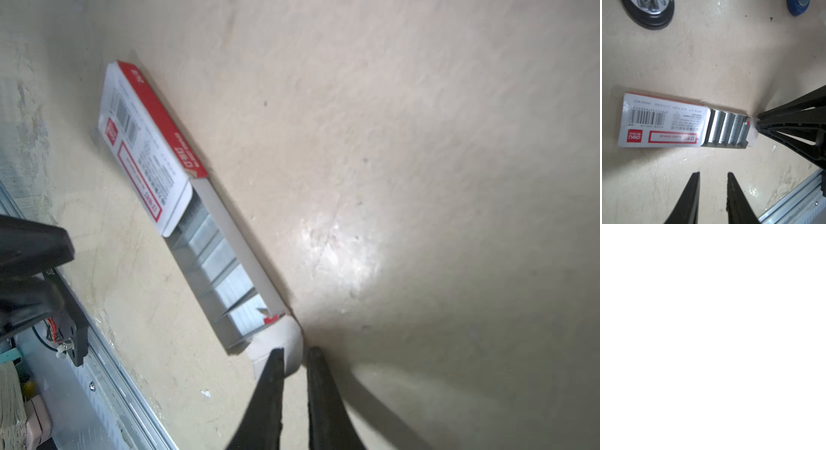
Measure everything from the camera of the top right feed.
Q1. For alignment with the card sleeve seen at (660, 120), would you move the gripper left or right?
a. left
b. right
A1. a. left

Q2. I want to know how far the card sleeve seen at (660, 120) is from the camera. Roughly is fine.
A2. 4in

